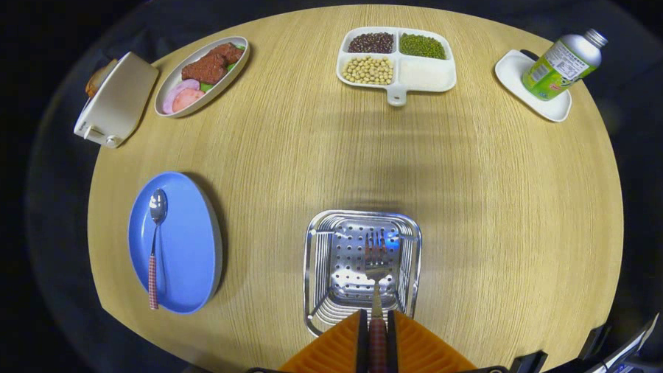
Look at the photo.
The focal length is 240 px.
Question: So how far away from us is the divided bean tray located at (395,60) in this picture?
Answer: By my estimate, the divided bean tray located at (395,60) is 27.3 centimetres from the camera.

Question: What's the distance to the blue plate located at (184,244) from the camera position?
Answer: The depth of the blue plate located at (184,244) is 27.9 centimetres.

Question: How far into the scene is the food plate located at (202,75), counting from the camera?
Answer: The depth of the food plate located at (202,75) is 33.0 centimetres.

